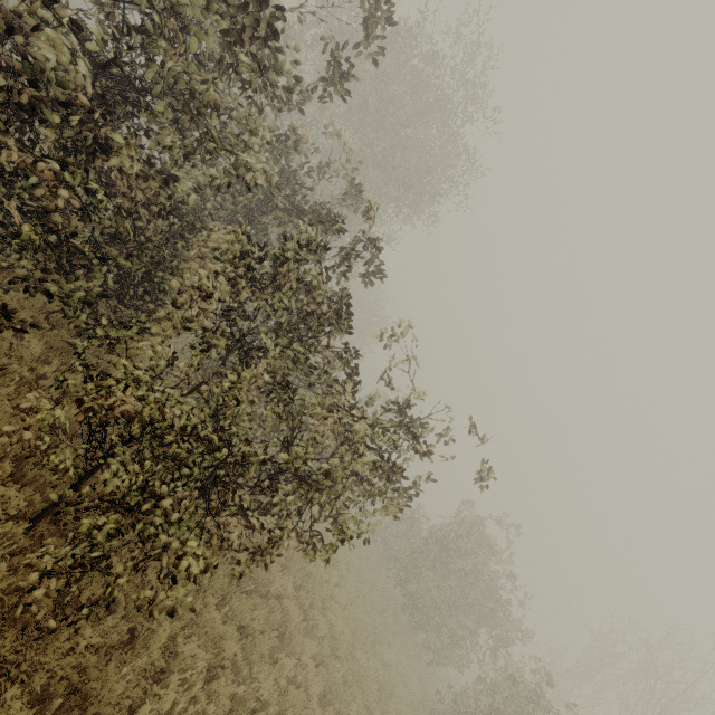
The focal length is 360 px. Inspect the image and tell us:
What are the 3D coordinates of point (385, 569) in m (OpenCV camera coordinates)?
(1.66, 12.31, 20.78)

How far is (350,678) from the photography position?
9875mm

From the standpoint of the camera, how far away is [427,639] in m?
15.7

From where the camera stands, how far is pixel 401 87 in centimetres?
1611

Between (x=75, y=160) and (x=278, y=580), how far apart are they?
9122mm

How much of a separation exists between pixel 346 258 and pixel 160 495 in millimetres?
3768

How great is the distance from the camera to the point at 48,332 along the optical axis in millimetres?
7195

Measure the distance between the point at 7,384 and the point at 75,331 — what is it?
2.21 meters

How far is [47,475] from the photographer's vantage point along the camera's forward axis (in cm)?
514

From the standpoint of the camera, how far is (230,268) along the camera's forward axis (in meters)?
4.15

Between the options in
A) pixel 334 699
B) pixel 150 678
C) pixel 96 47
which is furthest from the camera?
pixel 334 699

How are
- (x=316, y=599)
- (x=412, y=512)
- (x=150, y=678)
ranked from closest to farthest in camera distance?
(x=150, y=678)
(x=316, y=599)
(x=412, y=512)

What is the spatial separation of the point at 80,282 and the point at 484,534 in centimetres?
2130

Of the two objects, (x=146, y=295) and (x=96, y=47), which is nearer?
(x=96, y=47)

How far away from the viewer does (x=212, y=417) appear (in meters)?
4.95

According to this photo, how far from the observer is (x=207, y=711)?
17.7 feet

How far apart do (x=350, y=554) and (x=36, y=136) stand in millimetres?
16327

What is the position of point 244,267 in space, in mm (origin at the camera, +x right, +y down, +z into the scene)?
(-1424, -1129, 4488)

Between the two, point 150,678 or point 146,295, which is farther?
point 146,295

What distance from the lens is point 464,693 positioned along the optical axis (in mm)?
13141

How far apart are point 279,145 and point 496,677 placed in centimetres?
1834

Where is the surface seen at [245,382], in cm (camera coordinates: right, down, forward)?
(-127, 28, 404)

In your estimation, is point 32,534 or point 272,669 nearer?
point 32,534
